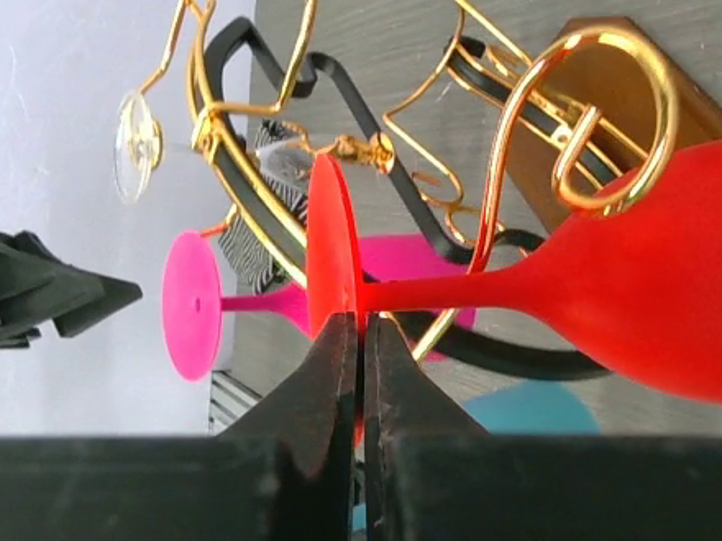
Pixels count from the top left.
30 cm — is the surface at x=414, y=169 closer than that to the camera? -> No.
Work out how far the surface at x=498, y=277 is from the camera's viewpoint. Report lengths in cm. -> Roughly 16.0 cm.
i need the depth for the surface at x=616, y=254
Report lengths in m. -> Roughly 0.153 m.
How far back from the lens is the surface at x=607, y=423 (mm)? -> Roughly 437 mm.
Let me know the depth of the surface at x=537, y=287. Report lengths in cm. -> Roughly 15.9 cm.
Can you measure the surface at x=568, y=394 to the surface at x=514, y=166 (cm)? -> Roughly 17.4 cm.
